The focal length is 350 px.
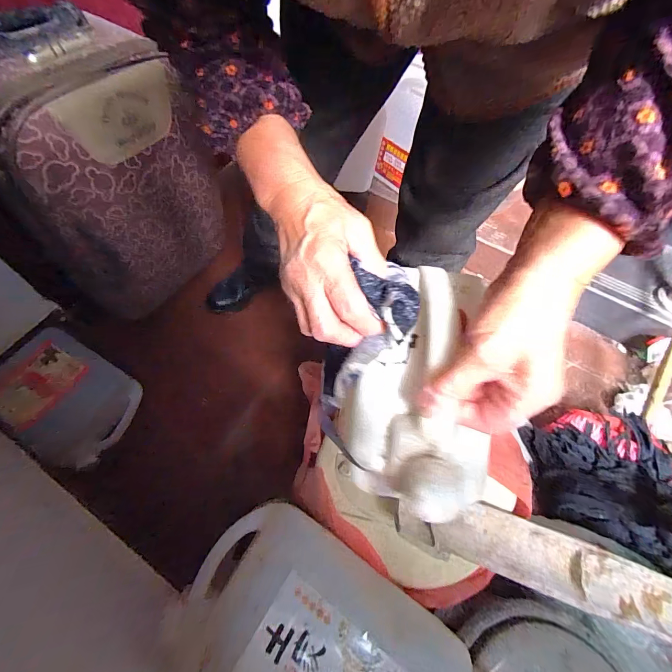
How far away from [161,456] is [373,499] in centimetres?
50.5

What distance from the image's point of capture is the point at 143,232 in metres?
0.612

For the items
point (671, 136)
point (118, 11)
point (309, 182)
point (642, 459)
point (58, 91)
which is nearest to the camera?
point (671, 136)

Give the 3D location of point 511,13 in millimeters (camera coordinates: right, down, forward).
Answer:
(90, -168, 174)

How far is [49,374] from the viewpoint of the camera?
0.652 m

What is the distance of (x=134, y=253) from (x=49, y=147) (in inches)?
8.92

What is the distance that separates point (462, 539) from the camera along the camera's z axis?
449mm

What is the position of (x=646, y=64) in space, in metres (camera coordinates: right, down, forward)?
(0.170, -0.152, 0.194)

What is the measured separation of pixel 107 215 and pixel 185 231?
18.6 cm

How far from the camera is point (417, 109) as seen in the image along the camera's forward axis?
0.827m

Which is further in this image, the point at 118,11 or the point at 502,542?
the point at 118,11

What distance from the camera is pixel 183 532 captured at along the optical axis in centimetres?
71.8

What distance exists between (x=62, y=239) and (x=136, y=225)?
0.232m

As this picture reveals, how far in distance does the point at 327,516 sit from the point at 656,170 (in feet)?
1.607

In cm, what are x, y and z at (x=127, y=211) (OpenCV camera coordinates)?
(-36.7, -21.9, 55.7)

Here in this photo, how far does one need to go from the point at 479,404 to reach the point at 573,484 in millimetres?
601

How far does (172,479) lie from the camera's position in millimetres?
749

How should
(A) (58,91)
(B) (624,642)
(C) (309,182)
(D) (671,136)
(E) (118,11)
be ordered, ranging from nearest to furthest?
(D) (671,136) → (C) (309,182) → (A) (58,91) → (B) (624,642) → (E) (118,11)

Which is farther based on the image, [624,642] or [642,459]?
[642,459]

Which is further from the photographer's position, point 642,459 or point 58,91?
point 642,459

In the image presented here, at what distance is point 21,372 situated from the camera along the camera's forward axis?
0.642 meters

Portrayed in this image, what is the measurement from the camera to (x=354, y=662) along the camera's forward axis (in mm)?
328

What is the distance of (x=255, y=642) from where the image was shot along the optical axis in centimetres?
33.1
